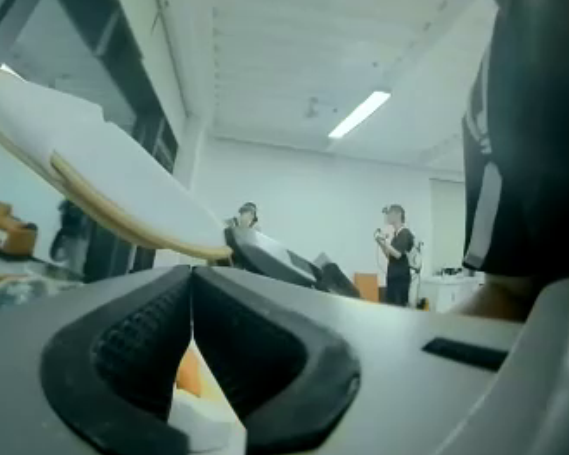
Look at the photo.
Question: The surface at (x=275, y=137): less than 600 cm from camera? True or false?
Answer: True.

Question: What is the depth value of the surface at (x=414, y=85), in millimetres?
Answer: That's 2614 mm.

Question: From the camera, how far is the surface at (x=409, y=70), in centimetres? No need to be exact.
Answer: 236 cm or so.

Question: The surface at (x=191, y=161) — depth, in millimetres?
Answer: Roughly 2889 mm from the viewpoint.

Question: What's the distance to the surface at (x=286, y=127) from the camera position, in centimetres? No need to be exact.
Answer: Estimated at 371 cm.

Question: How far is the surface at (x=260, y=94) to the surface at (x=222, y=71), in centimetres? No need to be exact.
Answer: I get 60 cm.

